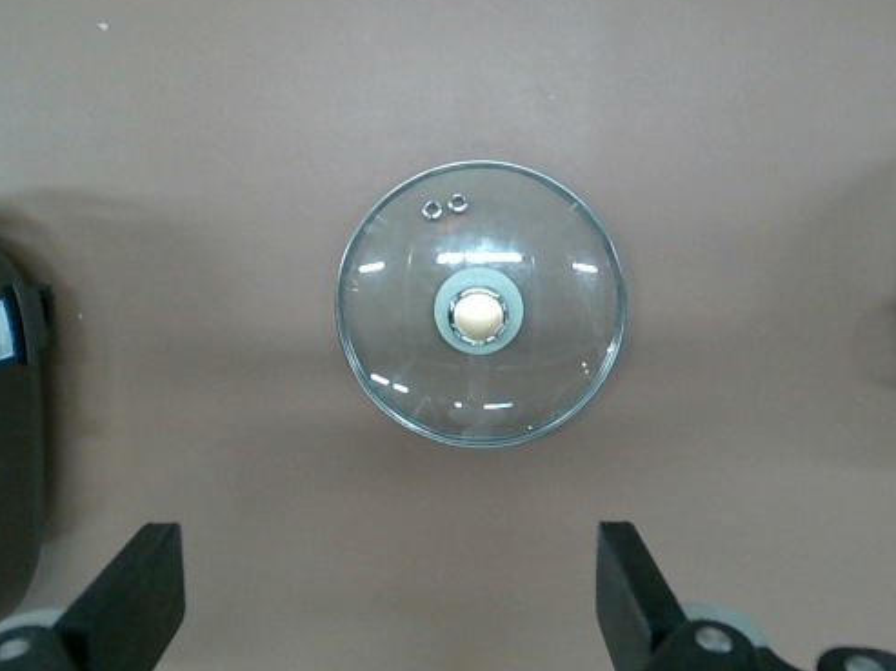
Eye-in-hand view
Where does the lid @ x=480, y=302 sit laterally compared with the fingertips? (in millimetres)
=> 45 mm to the right.
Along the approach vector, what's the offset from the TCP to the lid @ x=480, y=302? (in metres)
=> 0.399 m or so.
